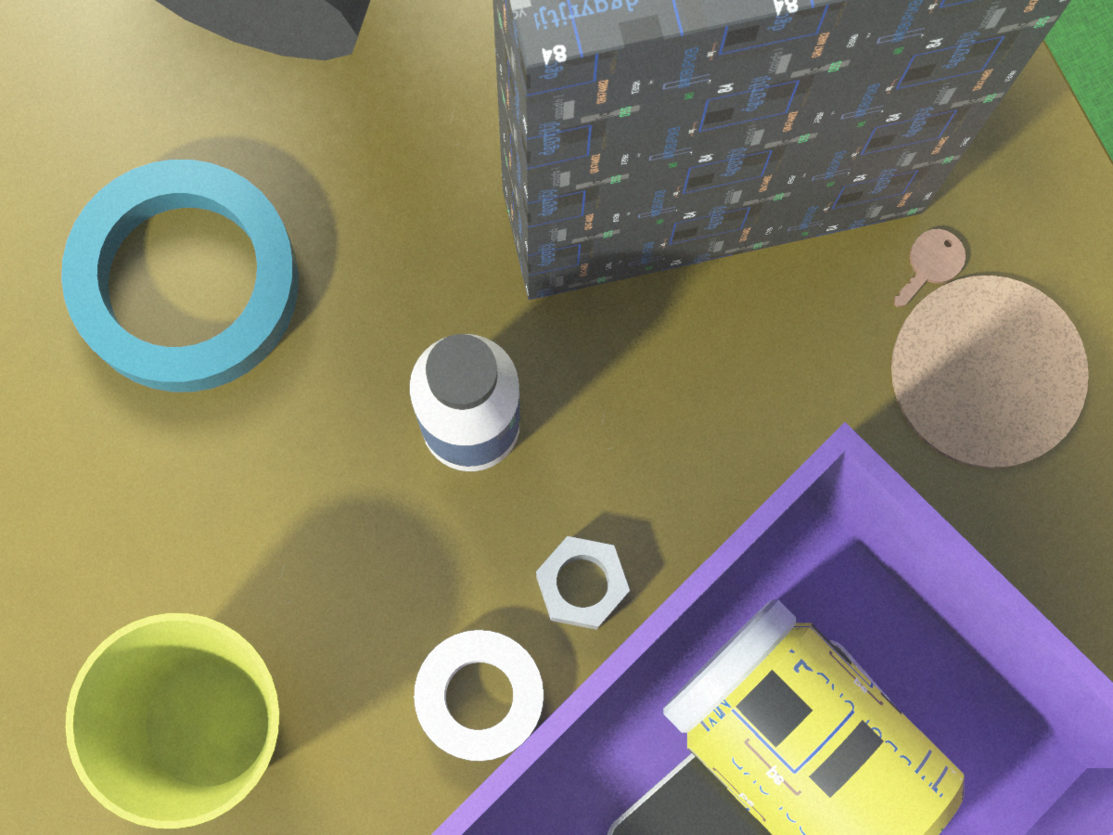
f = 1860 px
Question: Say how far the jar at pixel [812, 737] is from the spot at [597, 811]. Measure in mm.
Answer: Somewhere around 123 mm.

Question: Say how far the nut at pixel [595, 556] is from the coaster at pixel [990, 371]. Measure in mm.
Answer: Somewhere around 214 mm.

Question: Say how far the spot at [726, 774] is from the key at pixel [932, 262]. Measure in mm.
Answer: Somewhere around 276 mm.

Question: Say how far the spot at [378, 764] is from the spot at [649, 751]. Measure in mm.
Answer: Somewhere around 126 mm.

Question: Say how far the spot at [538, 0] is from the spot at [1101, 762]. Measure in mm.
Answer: Somewhere around 447 mm.

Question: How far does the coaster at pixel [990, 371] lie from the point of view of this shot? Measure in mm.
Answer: 902 mm, roughly.

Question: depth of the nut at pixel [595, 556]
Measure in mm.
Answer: About 867 mm from the camera.

